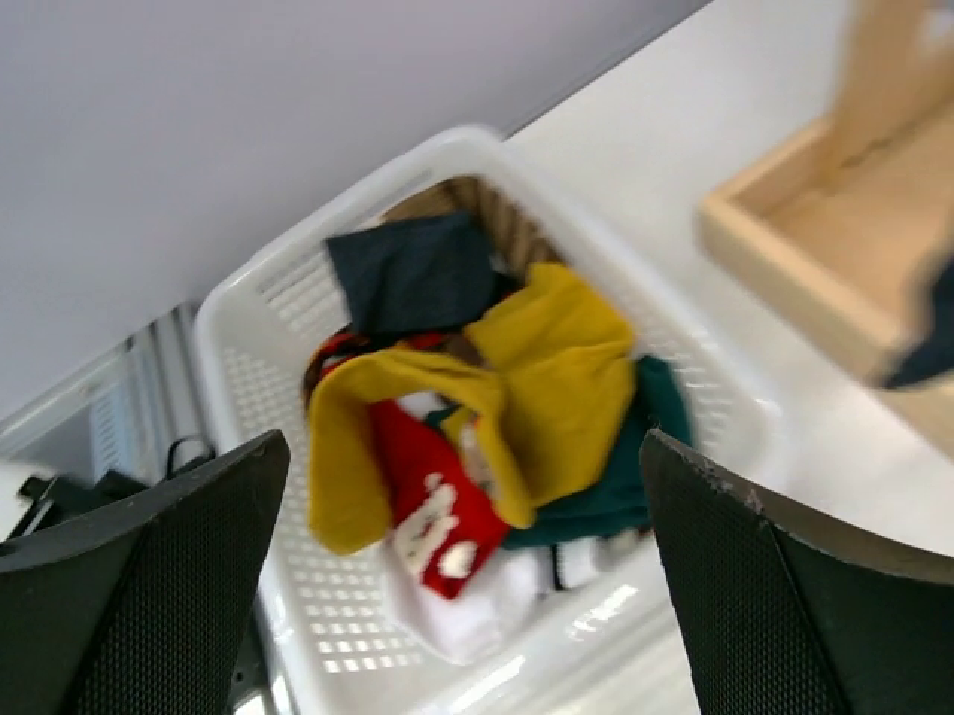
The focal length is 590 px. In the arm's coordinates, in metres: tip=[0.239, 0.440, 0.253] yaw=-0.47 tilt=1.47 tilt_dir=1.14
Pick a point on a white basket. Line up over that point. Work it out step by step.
White basket: pixel (614, 654)
Going straight down, the gripper lands at: (598, 613)
Error right in the picture ≈ 0.006 m
Error up in the picture ≈ -0.021 m
Picture right, in the arm's axes = (cos(yaw), sin(yaw)) = (cos(-0.47), sin(-0.47)) = (0.892, -0.453)
Picture up, in the arm's axes = (-sin(yaw), cos(yaw)) = (0.453, 0.892)
Move = error right * picture right + error up * picture up = 0.006 * (0.892, -0.453) + (-0.021) * (0.453, 0.892) = (-0.004, -0.021) m
Target = tip + move = (0.239, 0.440) + (-0.004, -0.021) = (0.235, 0.419) m
Length of the move = sqrt((-0.004)^2 + (-0.021)^2) = 0.021 m
Lined up already (within 0.02 m)? 0.021 >= 0.02, so no
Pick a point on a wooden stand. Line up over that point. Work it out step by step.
Wooden stand: pixel (836, 227)
Going straight down, the gripper lands at: (598, 613)
Error right in the picture ≈ 0.196 m
Error up in the picture ≈ 0.237 m
Picture right, in the arm's axes = (cos(yaw), sin(yaw)) = (cos(-0.47), sin(-0.47)) = (0.892, -0.453)
Picture up, in the arm's axes = (-sin(yaw), cos(yaw)) = (0.453, 0.892)
Move = error right * picture right + error up * picture up = 0.196 * (0.892, -0.453) + 0.237 * (0.453, 0.892) = (0.282, 0.123) m
Target = tip + move = (0.239, 0.440) + (0.282, 0.123) = (0.521, 0.563) m
Length of the move = sqrt(0.282^2 + 0.123^2) = 0.308 m
Lined up already (within 0.02 m)? 0.308 >= 0.02, so no
